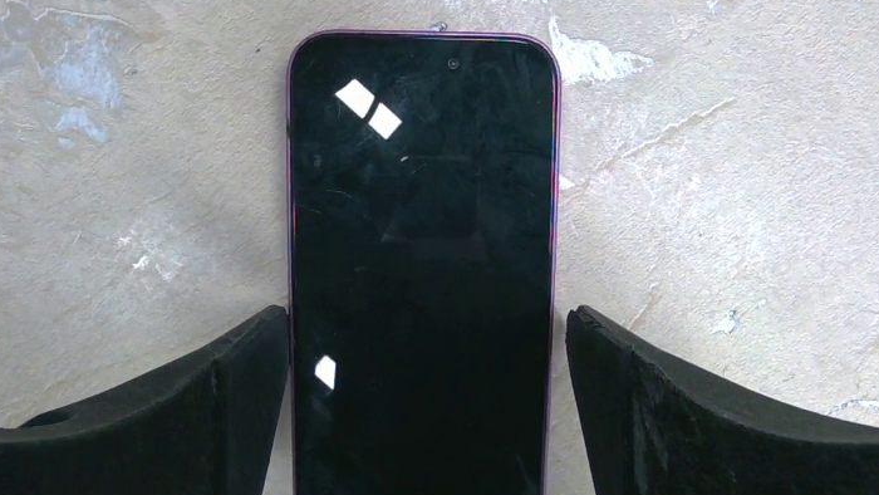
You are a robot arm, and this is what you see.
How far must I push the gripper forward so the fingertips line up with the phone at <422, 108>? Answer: 3.9 centimetres
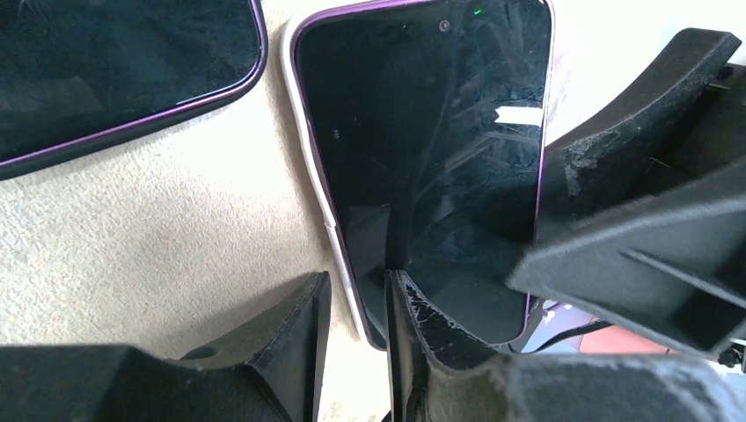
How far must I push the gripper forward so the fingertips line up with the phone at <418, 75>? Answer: 3.1 centimetres
